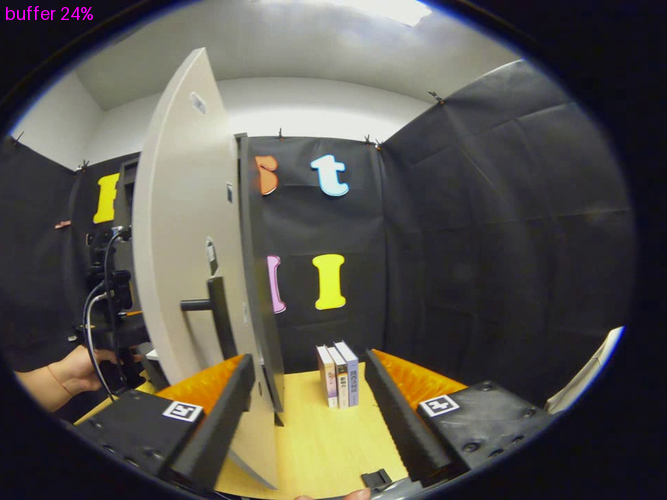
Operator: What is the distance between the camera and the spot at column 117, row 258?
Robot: I'd estimate 28cm.
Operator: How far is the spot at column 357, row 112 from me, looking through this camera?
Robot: Estimated at 114cm.
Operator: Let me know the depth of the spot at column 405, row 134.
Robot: Depth: 82cm.
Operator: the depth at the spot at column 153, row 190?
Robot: Around 9cm.
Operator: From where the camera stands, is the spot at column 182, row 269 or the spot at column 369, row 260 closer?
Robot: The nearer one is the spot at column 182, row 269.
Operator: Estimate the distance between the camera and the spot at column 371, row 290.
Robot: The camera is 97cm from the spot at column 371, row 290.
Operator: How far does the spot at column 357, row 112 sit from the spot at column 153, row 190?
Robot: I'd say 144cm.
